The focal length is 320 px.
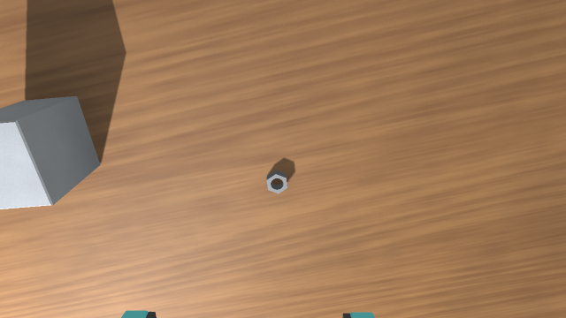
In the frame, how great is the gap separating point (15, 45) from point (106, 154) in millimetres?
75

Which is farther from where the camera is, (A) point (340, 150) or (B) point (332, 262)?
(B) point (332, 262)

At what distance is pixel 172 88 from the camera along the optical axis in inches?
7.54

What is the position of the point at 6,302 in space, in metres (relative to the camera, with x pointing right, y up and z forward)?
(-0.219, -0.114, 0.255)

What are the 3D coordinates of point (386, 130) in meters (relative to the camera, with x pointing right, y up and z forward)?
(0.066, 0.018, 0.206)

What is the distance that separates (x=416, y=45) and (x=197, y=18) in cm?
12.4

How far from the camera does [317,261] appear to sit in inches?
9.73

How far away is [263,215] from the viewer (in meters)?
0.229

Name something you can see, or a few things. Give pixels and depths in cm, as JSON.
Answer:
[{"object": "nut", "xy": [277, 187], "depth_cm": 21.6}, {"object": "block", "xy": [43, 151], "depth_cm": 16.1}]

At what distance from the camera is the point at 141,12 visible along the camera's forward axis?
0.175m

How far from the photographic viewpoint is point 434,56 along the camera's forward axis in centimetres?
18.8

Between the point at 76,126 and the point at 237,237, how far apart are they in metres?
0.125

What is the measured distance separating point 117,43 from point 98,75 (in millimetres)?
22

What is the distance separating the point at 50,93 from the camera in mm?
191

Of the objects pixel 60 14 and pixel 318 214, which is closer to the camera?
pixel 60 14

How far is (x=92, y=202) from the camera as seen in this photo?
8.70 inches

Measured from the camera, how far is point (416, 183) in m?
0.222
